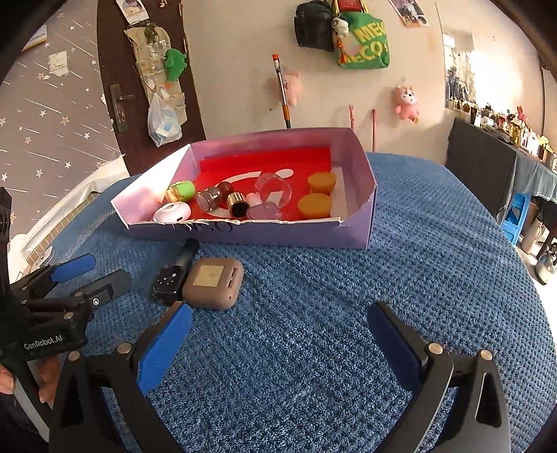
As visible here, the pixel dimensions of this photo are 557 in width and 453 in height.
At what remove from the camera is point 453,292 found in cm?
13.5

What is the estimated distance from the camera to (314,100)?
1116 millimetres

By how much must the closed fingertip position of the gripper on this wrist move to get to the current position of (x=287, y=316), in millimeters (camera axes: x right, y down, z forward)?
(5, 19, 22)

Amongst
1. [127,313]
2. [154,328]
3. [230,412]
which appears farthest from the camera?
[127,313]

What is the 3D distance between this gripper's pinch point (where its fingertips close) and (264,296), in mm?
42

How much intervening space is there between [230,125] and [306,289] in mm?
1508

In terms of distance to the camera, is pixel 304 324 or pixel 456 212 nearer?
pixel 304 324

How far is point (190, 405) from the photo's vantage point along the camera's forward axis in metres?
0.10

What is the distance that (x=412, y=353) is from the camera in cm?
6.1

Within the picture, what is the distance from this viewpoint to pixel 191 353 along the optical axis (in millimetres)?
135

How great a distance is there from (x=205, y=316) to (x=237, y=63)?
151.1 centimetres

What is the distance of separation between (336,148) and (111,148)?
2.862 ft

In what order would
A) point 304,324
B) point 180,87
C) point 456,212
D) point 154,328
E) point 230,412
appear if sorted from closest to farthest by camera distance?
point 154,328 < point 230,412 < point 304,324 < point 456,212 < point 180,87

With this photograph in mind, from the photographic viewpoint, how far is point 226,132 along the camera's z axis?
1.38m

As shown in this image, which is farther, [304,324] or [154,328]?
[304,324]

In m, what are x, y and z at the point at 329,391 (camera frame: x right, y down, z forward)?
(0.031, 0.091, 0.105)

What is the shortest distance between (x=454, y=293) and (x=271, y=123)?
1.44m

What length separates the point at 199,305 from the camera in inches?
6.21

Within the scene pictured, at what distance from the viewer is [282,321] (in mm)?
149

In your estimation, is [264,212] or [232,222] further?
[264,212]

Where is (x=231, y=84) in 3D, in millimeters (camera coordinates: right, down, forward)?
(-322, -1063, 1126)

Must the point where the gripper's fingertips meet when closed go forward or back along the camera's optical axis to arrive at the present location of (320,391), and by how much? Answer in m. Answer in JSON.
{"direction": "back", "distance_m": 0.023}

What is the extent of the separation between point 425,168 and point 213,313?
426 mm

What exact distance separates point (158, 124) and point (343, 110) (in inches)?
42.52

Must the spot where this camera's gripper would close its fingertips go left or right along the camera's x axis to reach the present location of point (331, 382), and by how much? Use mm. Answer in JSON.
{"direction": "right", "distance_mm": 32}

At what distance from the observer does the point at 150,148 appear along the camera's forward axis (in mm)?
900

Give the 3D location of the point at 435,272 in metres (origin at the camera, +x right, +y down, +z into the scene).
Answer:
(0.142, 0.028, 0.155)
